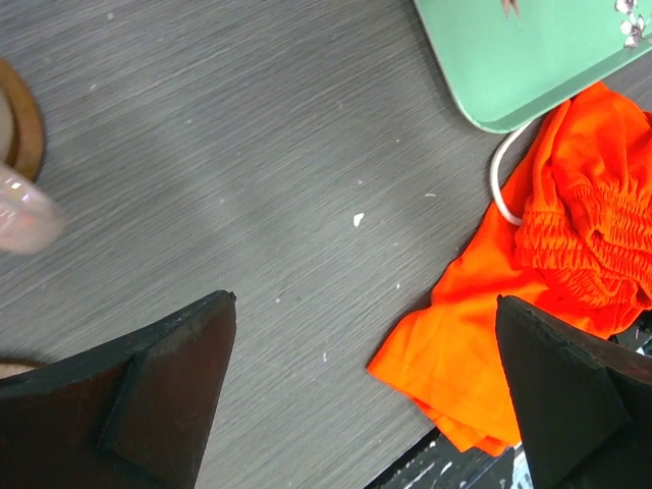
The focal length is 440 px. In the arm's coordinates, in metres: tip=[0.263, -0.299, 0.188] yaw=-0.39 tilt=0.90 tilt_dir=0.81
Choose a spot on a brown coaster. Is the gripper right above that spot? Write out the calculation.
Brown coaster: at (28, 137)
Going straight down, the gripper lands at: (265, 261)
Gap right in the picture ≈ -0.130 m
Gap up in the picture ≈ 0.073 m
Picture right, in the arm's axes = (cos(yaw), sin(yaw)) = (cos(-0.39), sin(-0.39)) = (0.925, -0.380)
Picture up, in the arm's axes = (-sin(yaw), cos(yaw)) = (0.380, 0.925)
Move = gap right × picture right + gap up × picture up = -0.130 × (0.925, -0.380) + 0.073 × (0.380, 0.925) = (-0.093, 0.117) m
Target = tip + move = (0.263, -0.299) + (-0.093, 0.117) = (0.170, -0.182) m
Length of the move = √((-0.093)² + 0.117²) = 0.149 m
Lined up (within 0.02 m)? 0.149 ≥ 0.02, so no
